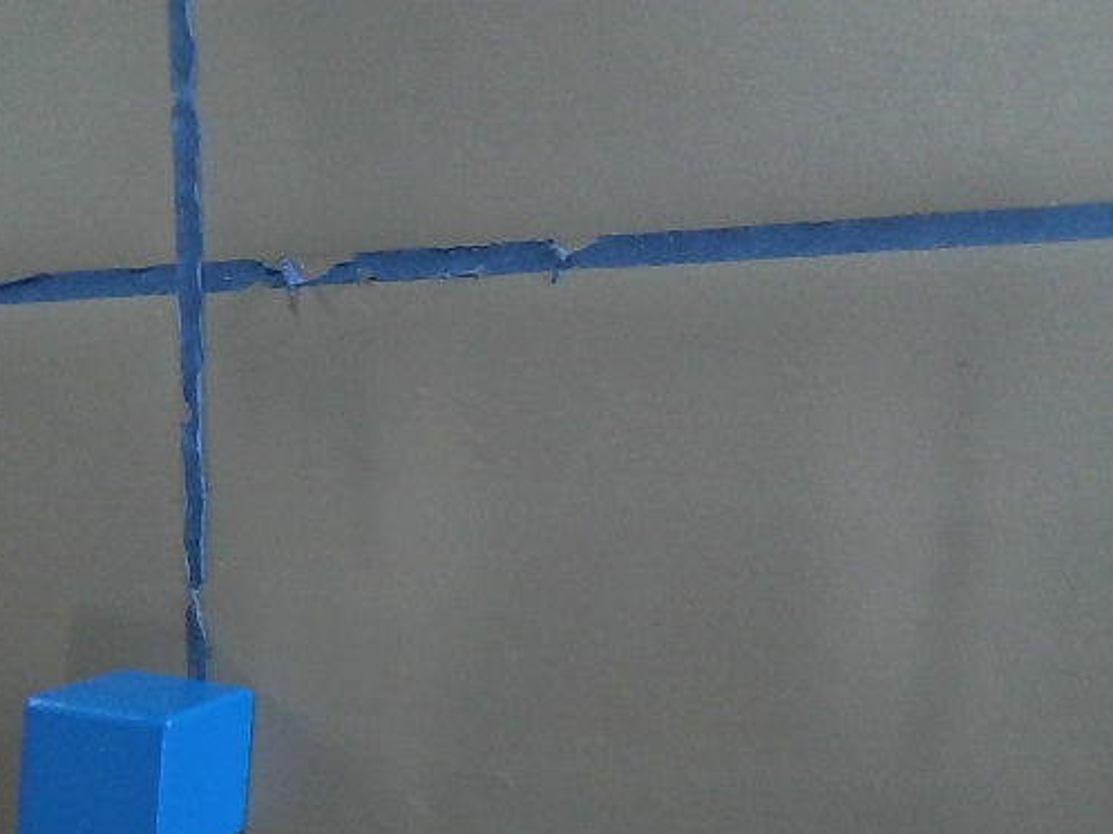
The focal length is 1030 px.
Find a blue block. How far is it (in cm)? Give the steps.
Location: (135, 754)
Edges: (23, 766), (246, 782)
Size in the image = √((246 - 23)² + (782 - 766)²) = 224 px
Physical size ≈ 6.7 cm
Depth = focal length · physical size / size in the image = 1030 · 6.7 / 224 = 30.8 cm
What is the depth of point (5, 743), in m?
0.370
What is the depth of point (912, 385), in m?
0.300
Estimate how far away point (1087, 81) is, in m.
0.286
